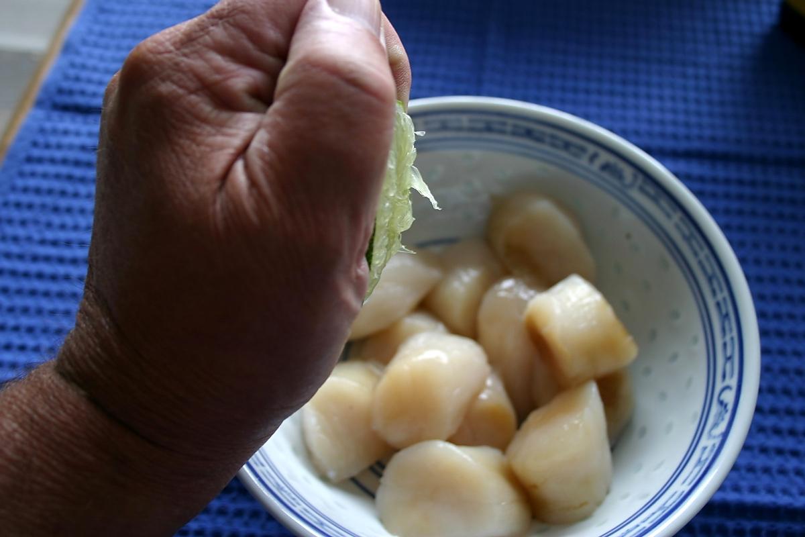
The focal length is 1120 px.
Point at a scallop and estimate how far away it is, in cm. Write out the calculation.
Position in the image: (564, 456)
Opposite edges: (555, 523), (575, 387)
Span in pixels = √((575 - 555)² + (523 - 387)²) = 137 px
Actual span ≈ 4.1 cm
Distance = focal length · actual span / span in pixels = 1120 · 4.1 / 137 = 33.5 cm
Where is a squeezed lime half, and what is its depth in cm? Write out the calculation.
Position in the image: (396, 197)
Opposite edges: (367, 297), (401, 102)
Span in pixels = √((401 - 367)² + (297 - 102)²) = 198 px
Actual span ≈ 5.1 cm
Distance = focal length · actual span / span in pixels = 1120 · 5.1 / 198 = 28.8 cm
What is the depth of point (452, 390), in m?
0.347
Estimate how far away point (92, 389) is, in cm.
25.5
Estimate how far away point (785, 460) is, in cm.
38.9
